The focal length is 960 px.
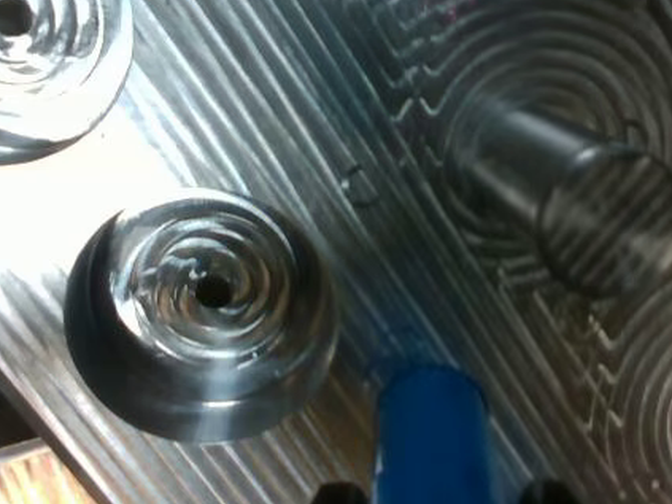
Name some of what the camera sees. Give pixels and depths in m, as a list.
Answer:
- round pocket [202, 304]: 0.154 m

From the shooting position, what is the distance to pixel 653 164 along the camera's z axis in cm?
10.4

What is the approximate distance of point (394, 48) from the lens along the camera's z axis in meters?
0.14

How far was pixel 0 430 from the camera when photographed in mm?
192

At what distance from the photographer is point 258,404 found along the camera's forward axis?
15.5 centimetres

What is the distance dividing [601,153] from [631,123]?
44 millimetres

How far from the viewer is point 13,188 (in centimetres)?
14.4

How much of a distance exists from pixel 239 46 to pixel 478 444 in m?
0.07

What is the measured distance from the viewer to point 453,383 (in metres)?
0.15

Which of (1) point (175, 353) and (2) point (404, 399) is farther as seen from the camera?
(1) point (175, 353)

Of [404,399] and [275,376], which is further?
[275,376]

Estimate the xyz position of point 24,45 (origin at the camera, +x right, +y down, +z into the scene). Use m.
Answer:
(-0.044, -0.029, 0.141)

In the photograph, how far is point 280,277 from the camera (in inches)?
5.93

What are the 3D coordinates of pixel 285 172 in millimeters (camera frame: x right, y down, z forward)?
(-8, -12, 145)

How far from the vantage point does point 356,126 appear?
0.14m

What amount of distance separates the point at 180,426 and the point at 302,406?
20mm

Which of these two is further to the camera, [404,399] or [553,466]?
[553,466]

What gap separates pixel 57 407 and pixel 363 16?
0.247ft
